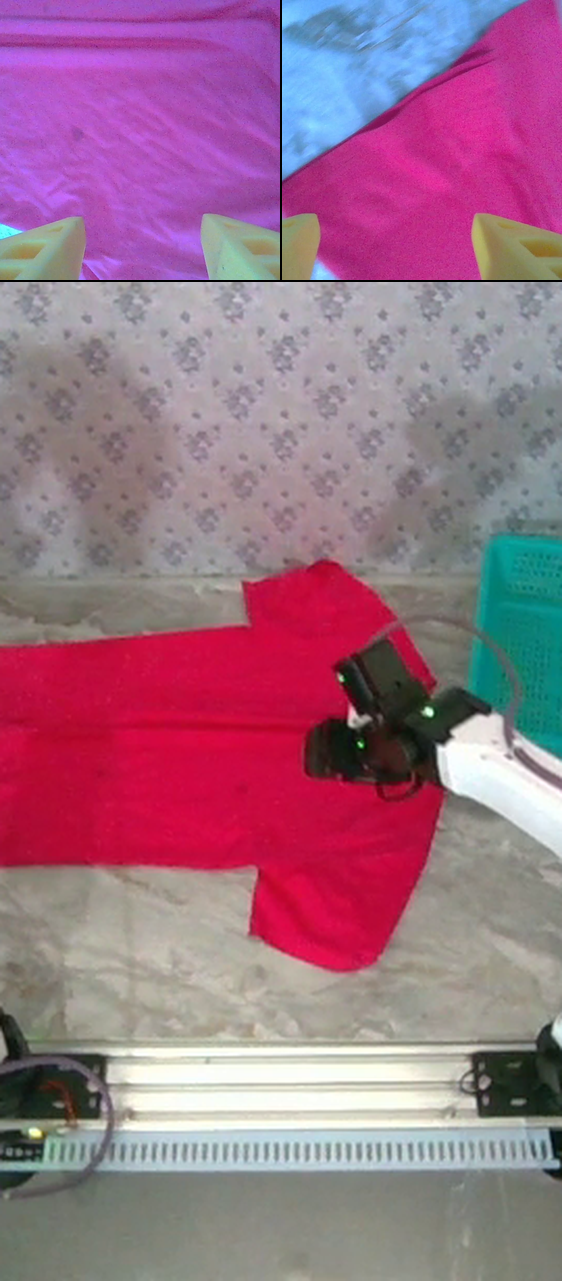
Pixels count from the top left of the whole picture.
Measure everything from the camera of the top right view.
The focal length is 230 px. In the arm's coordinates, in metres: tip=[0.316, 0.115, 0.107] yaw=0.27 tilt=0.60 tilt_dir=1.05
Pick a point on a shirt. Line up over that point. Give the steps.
Shirt: at (453, 176)
Where the gripper would land: (343, 181)
Gap right in the image ≈ 0.110 m
Gap up in the image ≈ -0.005 m, after correcting for the viewing angle (in raw pixels, the point is above the landing spot)
Image right, in the arm's axes = (cos(yaw), sin(yaw)) = (cos(0.27), sin(0.27)) = (0.964, 0.267)
Image up, in the arm's axes = (-sin(yaw), cos(yaw)) = (-0.267, 0.964)
Move = gap right × image right + gap up × image up = 0.110 × (0.964, 0.267) + (-0.005) × (-0.267, 0.964) = (0.107, 0.025) m
Goal = tip + move = (0.316, 0.115) + (0.107, 0.025) = (0.423, 0.140) m
Distance to move = √(0.107² + 0.025²) = 0.110 m
Already lined up (within 0.02 m)? 0.110 ≥ 0.02, so no
